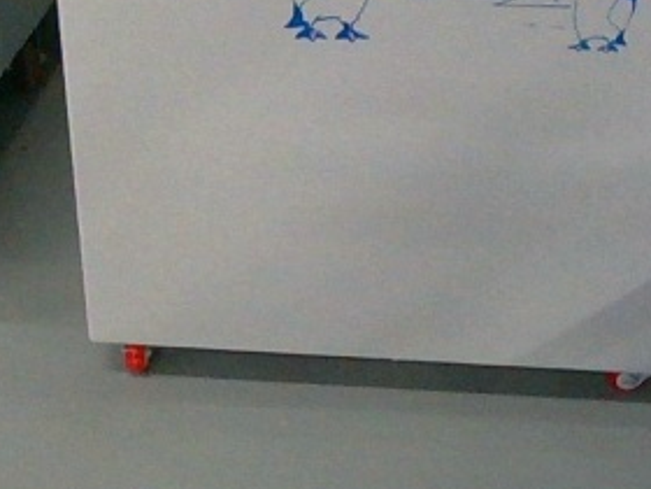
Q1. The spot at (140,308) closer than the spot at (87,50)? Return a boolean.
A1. false

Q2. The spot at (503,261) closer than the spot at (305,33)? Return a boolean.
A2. false

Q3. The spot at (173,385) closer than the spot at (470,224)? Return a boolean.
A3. false

